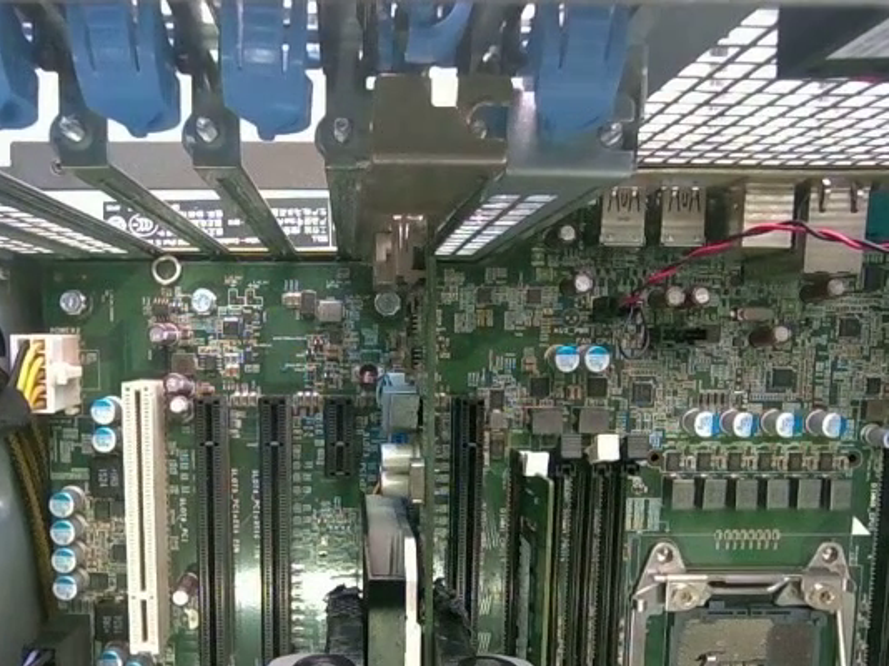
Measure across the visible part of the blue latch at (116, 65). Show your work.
Actual size: about 1.2 cm
Opposite edges: (77, 75), (171, 52)
Size in pixels = sqrt((171 - 77)^2 + (75 - 52)^2) = 97 px
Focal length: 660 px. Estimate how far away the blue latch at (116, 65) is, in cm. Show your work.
Depth = focal length * actual size / size in pixels = 660 * 1.2 / 97 = 8.2 cm
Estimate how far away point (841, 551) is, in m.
0.217
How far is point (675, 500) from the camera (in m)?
0.211
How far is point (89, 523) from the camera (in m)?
0.213
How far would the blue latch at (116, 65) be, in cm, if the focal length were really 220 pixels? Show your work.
Depth = focal length * actual size / size in pixels = 220 * 1.2 / 97 = 2.7 cm
